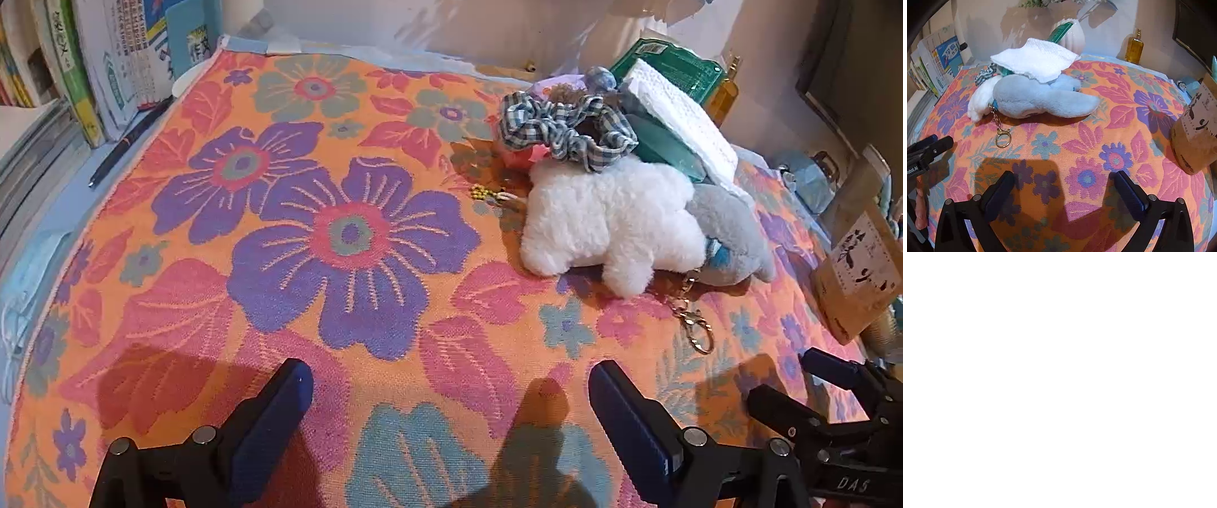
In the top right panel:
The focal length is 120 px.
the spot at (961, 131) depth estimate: 14.8 cm.
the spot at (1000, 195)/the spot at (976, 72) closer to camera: The spot at (1000, 195).
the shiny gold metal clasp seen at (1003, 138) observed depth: 13.8 cm.
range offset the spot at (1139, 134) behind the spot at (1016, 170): 2.0 cm.
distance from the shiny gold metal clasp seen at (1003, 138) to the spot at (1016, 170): 4.9 cm.
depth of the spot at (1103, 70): 22.4 cm.
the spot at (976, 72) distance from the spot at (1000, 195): 40.4 cm.
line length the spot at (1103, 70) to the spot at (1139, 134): 16.8 cm.
